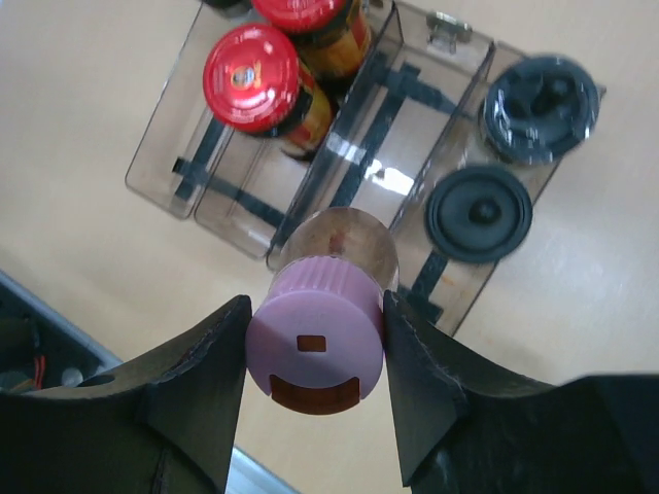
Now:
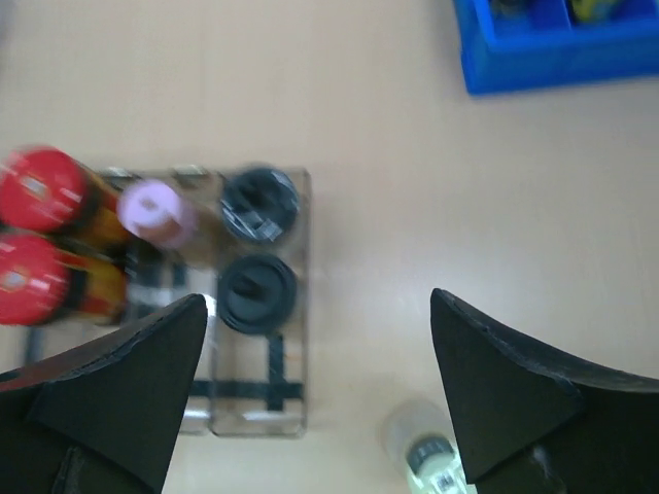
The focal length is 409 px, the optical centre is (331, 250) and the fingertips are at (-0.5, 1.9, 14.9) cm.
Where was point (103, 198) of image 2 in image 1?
[353, 17]
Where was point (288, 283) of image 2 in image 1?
[523, 225]
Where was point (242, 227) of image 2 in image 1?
[503, 130]
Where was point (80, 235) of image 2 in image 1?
[311, 52]
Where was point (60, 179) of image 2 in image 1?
out of view
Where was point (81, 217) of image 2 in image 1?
[322, 31]
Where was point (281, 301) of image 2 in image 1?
[503, 240]
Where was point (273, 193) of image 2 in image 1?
[569, 110]
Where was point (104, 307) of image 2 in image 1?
[305, 140]
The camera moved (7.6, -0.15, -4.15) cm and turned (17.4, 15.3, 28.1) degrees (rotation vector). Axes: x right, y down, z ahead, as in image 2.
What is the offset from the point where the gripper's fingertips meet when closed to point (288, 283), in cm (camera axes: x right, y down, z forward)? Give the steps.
In image 1: (523, 225)
Lens distortion: small
With the camera's turn undone = (523, 225) rotated by (-17.4, -15.3, -28.1) degrees = (403, 287)
Disparity in x = 403 - 288 = 115 px
Pixels from centre = 403 - 331 = 72 px
Depth = (focal length * move right - pixels from centre * move ahead) / disparity = (409 * 7.6 - 72 * (-4.15)) / 115 = (3108.4 - (-298.8)) / 115 = 3407.2 / 115 = 29.6 cm
Right of the camera = (x - centre x) * depth / focal length = (288 - 331) * 29.6 / 409 = -3.1 cm
Down from the camera = (y - centre y) * depth / focal length = (283 - 250) * 29.6 / 409 = 2.4 cm
Offset = (right, down, depth) - fingertips = (-3.1, 2.4, 29.6) - (-0.5, 1.9, 14.9) = (-2.6, 0.5, 14.7) cm
Between the fingers? no
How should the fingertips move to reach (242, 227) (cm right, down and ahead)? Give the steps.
In image 1: (503, 130)
Lens distortion: small
With the camera's turn undone = (503, 130) rotated by (-17.4, -15.3, -28.1) degrees = (343, 222)
Disparity in x = 343 - 242 = 101 px
Pixels from centre = 343 - 331 = 12 px
Depth = (focal length * move right - pixels from centre * move ahead) / disparity = (409 * 7.6 - 12 * (-4.15)) / 101 = (3108.4 - (-49.8)) / 101 = 3158.2 / 101 = 31.3 cm
Right of the camera = (x - centre x) * depth / focal length = (242 - 331) * 31.3 / 409 = -6.8 cm
Down from the camera = (y - centre y) * depth / focal length = (227 - 250) * 31.3 / 409 = -1.8 cm
Offset = (right, down, depth) - fingertips = (-6.8, -1.8, 31.3) - (-0.5, 1.9, 14.9) = (-6.3, -3.7, 16.4) cm
Between the fingers? no
